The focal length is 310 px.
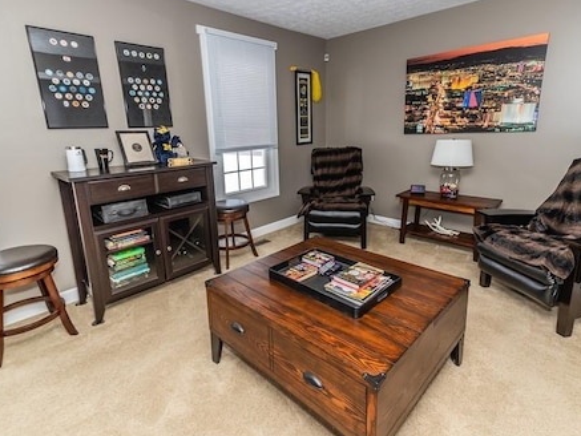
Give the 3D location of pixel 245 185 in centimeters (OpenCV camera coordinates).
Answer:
(-49, -39, 365)

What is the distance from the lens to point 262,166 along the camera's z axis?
147 inches

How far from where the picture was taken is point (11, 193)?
2261 millimetres

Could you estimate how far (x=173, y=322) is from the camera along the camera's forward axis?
7.45 feet

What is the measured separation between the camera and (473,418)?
4.53ft

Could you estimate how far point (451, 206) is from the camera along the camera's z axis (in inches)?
112

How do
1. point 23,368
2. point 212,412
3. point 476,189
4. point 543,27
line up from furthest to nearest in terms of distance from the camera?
point 476,189 > point 543,27 > point 23,368 > point 212,412

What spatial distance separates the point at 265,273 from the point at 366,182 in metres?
2.69

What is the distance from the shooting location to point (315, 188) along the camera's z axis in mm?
3588

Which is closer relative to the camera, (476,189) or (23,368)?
(23,368)

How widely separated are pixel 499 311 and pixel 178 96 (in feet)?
10.1

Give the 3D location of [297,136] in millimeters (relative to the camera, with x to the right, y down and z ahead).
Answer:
(112, -1049, 3919)

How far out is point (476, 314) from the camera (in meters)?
2.08

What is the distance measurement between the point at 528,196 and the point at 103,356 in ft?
11.7

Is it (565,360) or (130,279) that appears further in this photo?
(130,279)

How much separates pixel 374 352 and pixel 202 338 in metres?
1.27

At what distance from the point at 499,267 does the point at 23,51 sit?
11.4 feet

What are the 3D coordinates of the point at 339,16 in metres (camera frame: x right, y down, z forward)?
(0.53, -2.10, 3.08)

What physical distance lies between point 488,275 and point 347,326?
170 cm

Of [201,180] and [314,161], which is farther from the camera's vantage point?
[314,161]

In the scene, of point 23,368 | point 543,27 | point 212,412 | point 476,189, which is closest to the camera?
point 212,412

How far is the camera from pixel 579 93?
7.60ft

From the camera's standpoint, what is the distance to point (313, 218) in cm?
334
